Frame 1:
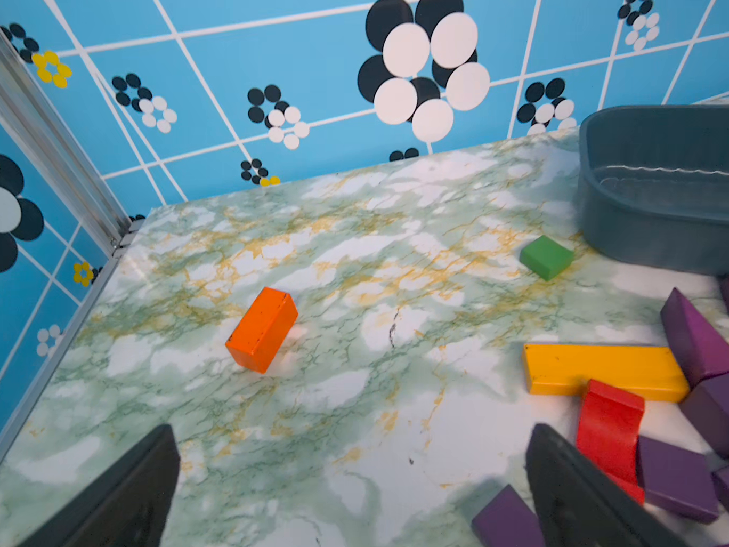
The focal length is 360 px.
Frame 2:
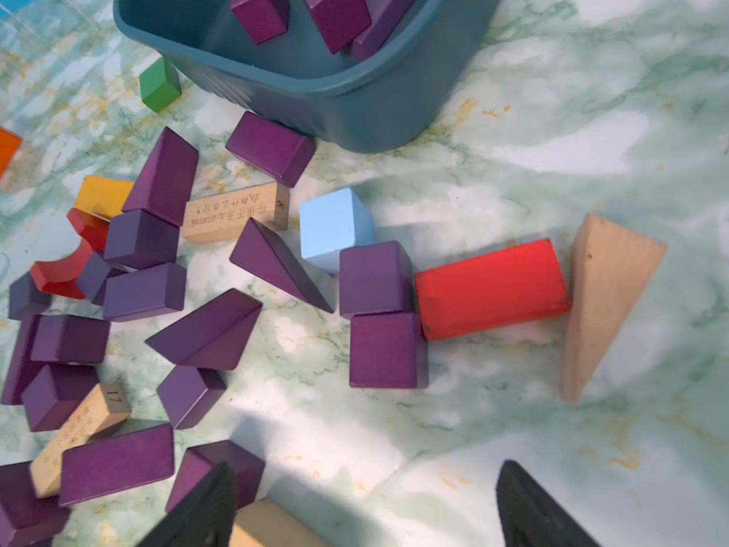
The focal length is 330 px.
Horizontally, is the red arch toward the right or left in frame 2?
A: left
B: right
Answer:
A
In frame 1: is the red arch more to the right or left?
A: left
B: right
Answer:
B
